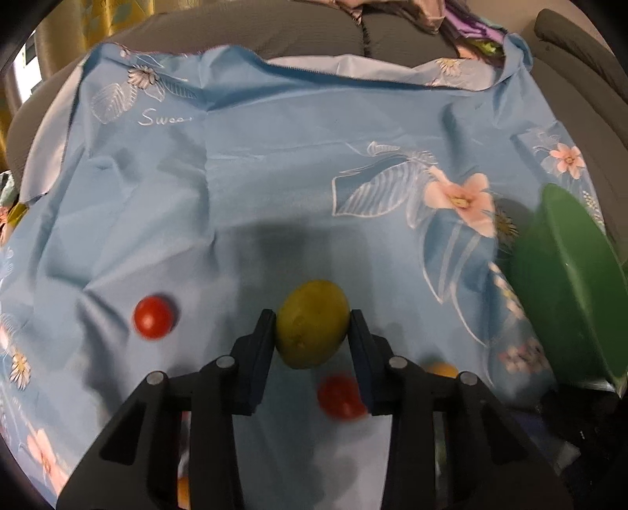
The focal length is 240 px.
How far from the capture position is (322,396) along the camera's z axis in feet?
0.358

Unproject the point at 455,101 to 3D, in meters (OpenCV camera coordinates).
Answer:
(0.265, -0.293, 0.326)

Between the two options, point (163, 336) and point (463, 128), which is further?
point (463, 128)

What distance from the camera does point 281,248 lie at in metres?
0.157

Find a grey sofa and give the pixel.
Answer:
(314, 35)

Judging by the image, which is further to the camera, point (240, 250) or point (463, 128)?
point (463, 128)

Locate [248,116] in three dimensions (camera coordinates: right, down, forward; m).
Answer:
(-0.089, -0.188, 0.275)

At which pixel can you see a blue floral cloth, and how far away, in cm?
(274, 165), 20.6 cm

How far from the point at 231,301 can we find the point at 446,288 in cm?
15.3

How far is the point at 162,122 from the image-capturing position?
26.7cm

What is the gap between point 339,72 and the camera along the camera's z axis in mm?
320

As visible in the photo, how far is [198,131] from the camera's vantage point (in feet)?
0.822

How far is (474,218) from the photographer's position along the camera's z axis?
163 mm

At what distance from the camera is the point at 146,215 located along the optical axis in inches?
5.75

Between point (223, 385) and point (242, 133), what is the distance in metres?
0.265

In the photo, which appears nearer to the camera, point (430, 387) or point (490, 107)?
point (430, 387)

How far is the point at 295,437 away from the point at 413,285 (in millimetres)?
127

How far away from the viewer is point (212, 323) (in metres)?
0.139

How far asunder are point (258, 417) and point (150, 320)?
0.086 m
